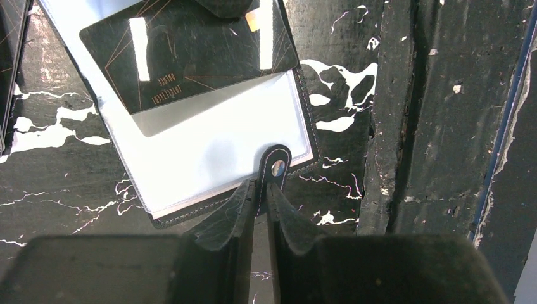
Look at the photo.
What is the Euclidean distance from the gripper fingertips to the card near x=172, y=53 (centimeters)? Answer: 7.9 centimeters
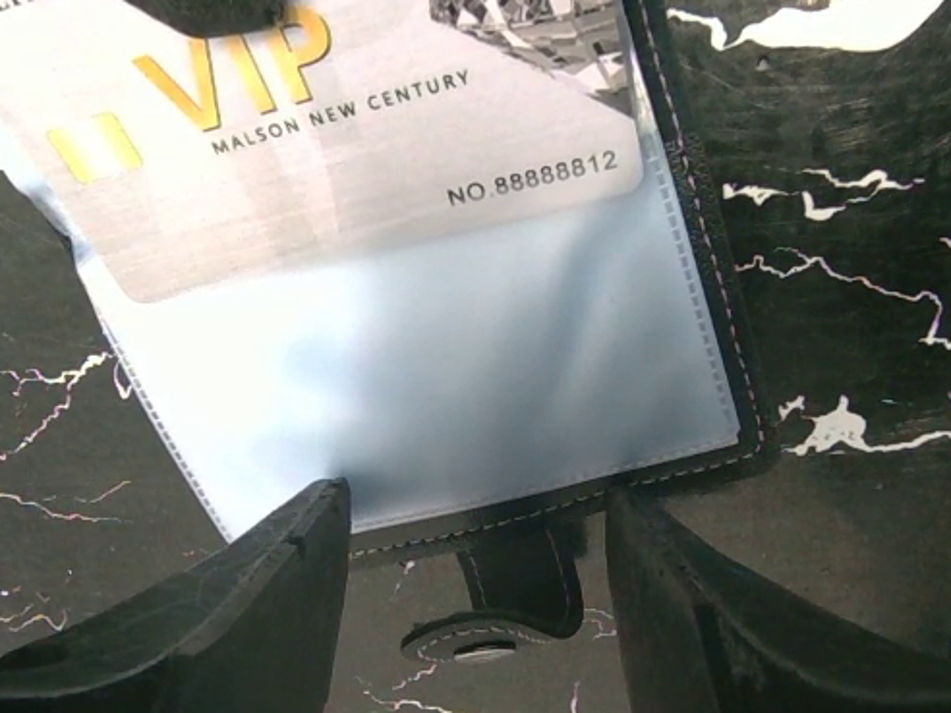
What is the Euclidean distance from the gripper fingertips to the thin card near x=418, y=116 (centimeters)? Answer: 6.7 centimeters
